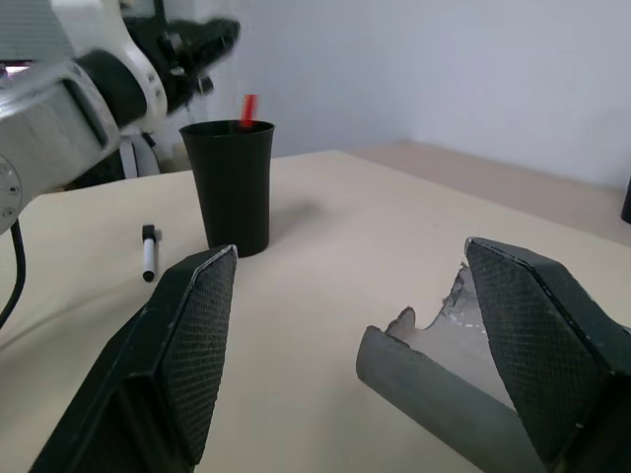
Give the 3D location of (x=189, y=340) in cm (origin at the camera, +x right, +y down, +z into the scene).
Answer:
(-2.1, 1.8, 6.8)

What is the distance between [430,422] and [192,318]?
16.5 centimetres

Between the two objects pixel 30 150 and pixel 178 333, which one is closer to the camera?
pixel 178 333

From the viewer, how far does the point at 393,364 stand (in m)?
0.199

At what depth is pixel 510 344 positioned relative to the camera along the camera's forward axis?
0.264 feet

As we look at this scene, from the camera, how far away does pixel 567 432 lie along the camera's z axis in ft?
0.207

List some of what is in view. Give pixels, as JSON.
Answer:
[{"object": "marker", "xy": [247, 108]}]

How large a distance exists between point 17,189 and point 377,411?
219 millimetres

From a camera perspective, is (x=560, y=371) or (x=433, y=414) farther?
(x=433, y=414)

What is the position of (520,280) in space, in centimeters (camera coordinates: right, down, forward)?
(4.1, 0.9, 7.6)

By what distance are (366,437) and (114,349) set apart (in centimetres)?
16.6

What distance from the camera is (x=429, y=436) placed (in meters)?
0.192

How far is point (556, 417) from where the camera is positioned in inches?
2.59

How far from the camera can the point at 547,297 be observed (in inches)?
2.67

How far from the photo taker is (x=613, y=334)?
0.060m

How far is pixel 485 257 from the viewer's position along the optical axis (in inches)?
3.62

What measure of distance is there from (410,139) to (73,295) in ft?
2.267
